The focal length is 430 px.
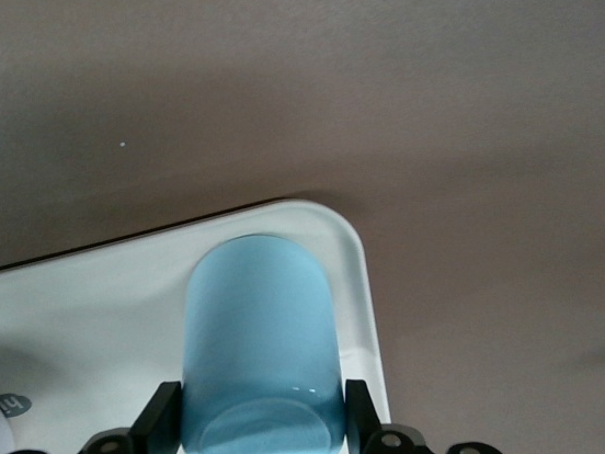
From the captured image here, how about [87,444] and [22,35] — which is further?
[22,35]

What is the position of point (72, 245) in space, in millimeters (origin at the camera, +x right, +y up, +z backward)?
(-106, -8, -193)

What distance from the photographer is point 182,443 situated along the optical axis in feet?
0.443

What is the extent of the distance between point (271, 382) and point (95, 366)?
0.134 meters

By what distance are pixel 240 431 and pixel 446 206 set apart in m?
0.145

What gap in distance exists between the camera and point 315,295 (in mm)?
179

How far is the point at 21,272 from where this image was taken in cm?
19.1

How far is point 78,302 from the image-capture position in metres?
0.201

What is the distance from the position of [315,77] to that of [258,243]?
3.01 inches

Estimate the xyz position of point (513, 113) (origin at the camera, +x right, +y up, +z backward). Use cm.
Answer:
(9.8, 5.3, -20.1)

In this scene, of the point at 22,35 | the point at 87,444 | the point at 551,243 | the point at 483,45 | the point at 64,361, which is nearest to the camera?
the point at 87,444

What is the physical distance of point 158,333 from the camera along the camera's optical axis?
21.4cm

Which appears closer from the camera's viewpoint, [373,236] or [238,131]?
[238,131]

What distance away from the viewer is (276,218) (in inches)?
7.86

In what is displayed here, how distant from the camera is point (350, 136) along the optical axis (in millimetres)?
194

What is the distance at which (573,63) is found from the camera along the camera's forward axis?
196 millimetres

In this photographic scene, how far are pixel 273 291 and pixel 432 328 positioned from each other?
0.392 feet

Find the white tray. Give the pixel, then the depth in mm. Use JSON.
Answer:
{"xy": [79, 311], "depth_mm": 203}
